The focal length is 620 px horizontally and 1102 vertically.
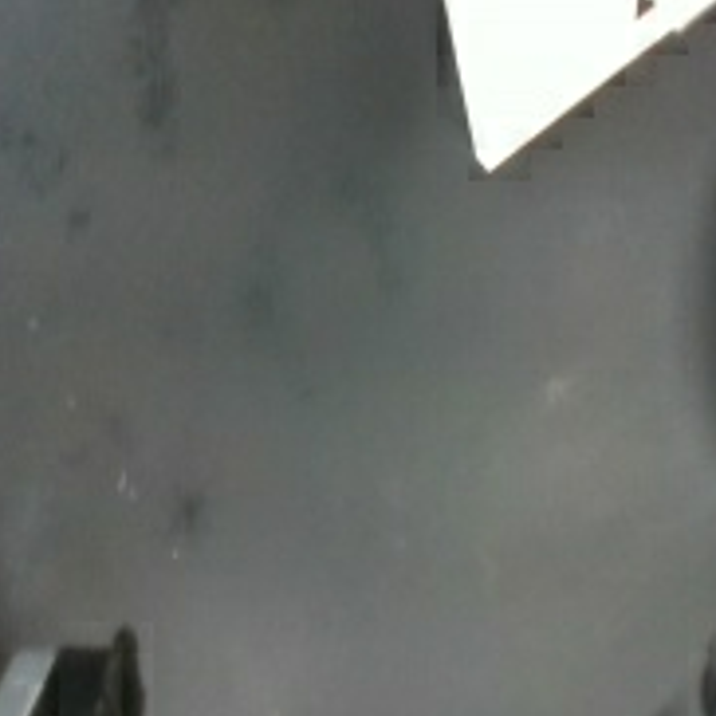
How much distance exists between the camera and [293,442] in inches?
5.95

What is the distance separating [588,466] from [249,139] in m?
0.095

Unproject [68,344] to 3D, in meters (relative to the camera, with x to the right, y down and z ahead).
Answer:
(-0.065, -0.002, 0.143)

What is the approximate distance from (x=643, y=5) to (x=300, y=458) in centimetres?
9.8

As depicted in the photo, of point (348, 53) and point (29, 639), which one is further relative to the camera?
point (29, 639)

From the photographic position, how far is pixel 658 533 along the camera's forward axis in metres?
0.163

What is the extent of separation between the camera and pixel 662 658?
0.561ft

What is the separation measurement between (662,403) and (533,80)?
5.9 centimetres

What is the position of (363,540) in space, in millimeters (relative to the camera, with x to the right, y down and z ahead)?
(2, 26, 158)

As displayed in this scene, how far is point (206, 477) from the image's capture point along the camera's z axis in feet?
0.497

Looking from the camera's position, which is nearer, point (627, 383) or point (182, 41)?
point (182, 41)

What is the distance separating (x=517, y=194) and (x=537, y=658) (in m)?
0.073

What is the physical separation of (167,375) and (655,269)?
4.62 inches

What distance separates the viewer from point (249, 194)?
13.9 centimetres

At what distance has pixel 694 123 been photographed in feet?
0.469

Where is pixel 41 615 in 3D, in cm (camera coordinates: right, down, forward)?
(-7.7, 3.6, 15.5)

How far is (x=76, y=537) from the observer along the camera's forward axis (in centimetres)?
15.2

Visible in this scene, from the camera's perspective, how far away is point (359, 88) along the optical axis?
13.6cm

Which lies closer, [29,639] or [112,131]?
[112,131]

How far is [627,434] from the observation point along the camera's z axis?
157 millimetres

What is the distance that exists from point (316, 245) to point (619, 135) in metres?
0.071
